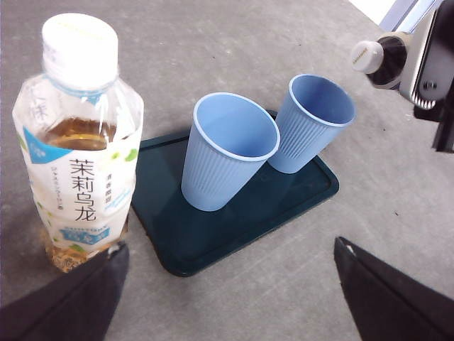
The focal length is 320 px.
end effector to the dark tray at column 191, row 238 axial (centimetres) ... 17.8
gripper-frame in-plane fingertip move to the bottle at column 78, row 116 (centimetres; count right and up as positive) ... (-7.3, 4.2)
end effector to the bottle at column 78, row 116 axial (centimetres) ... 4.6
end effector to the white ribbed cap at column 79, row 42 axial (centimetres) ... 4.0
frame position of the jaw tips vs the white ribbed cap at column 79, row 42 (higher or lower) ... lower
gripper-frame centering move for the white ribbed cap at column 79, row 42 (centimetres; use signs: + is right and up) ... (-6.4, 7.4)
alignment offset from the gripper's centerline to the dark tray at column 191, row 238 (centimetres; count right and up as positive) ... (-4.2, -10.8)
